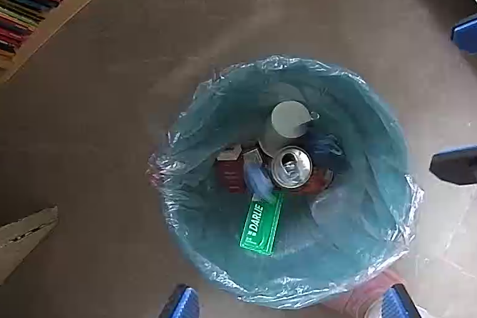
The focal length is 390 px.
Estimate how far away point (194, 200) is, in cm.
38.8
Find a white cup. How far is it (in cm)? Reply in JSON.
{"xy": [286, 120], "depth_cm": 49.3}
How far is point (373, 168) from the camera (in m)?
0.430
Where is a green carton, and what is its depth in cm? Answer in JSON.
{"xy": [262, 226], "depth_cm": 49.8}
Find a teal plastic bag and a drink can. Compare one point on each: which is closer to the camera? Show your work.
Teal plastic bag: pixel (189, 214), depth ~ 36.9 cm
Drink can: pixel (292, 168), depth ~ 48.2 cm
Depths: 36.9 < 48.2
Answer: teal plastic bag
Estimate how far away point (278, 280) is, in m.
0.378
